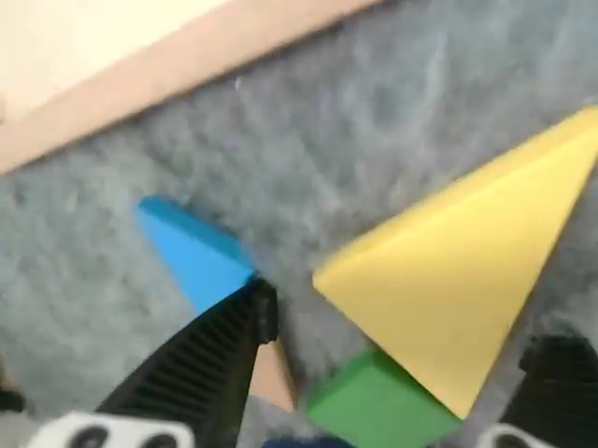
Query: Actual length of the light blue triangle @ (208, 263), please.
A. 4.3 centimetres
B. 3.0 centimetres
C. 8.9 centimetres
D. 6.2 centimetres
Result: B
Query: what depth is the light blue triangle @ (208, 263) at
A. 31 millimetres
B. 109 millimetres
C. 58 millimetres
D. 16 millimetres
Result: B
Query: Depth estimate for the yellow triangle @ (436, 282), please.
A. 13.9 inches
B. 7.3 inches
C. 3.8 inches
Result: C
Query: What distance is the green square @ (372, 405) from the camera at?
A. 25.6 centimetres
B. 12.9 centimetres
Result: B
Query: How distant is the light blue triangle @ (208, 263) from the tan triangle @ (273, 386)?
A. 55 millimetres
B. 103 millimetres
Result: A
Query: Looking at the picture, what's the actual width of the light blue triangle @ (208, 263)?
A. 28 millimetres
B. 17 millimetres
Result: B
